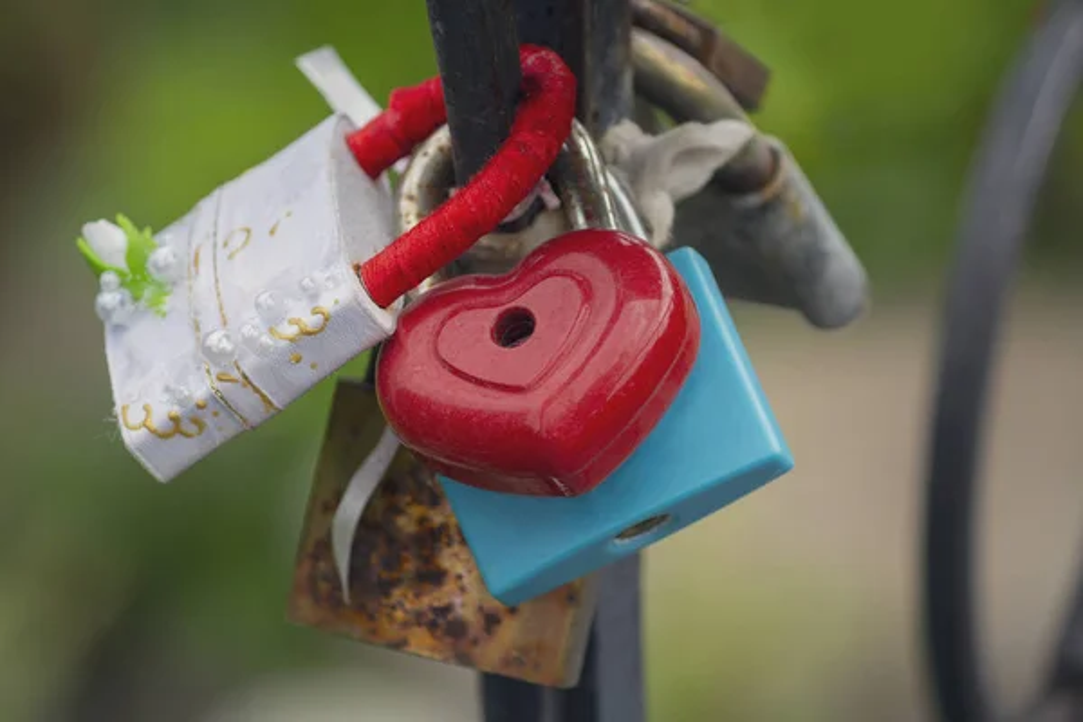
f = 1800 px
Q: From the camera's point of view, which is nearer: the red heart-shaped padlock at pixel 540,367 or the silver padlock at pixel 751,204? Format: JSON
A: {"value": "red heart-shaped padlock"}
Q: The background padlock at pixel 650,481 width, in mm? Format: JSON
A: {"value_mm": 52}
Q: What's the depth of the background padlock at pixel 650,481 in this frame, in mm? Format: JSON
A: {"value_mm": 272}
